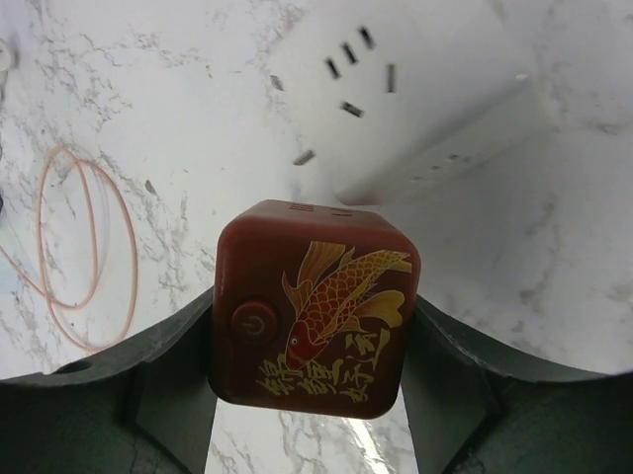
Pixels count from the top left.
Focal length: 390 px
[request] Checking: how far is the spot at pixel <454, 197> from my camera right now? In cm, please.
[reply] Approximately 15.3 cm
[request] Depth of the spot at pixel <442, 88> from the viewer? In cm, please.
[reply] Approximately 9.3 cm
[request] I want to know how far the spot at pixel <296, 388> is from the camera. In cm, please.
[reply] Approximately 10.9 cm
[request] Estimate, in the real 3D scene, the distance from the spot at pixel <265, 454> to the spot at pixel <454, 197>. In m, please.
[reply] Approximately 0.183 m
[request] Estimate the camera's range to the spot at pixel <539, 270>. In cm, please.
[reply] Approximately 13.8 cm
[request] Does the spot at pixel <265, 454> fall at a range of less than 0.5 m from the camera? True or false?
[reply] True
